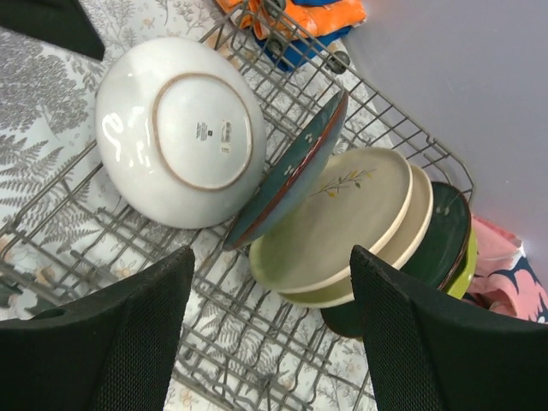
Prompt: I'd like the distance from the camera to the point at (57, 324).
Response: About 6.2 centimetres

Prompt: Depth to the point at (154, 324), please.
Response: About 10.0 centimetres

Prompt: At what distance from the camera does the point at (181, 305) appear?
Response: About 13.0 centimetres

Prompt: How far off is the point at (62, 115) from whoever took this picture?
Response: About 40.6 centimetres

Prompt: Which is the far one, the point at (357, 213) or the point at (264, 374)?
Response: The point at (264, 374)

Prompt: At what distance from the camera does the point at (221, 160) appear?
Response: About 38.5 centimetres

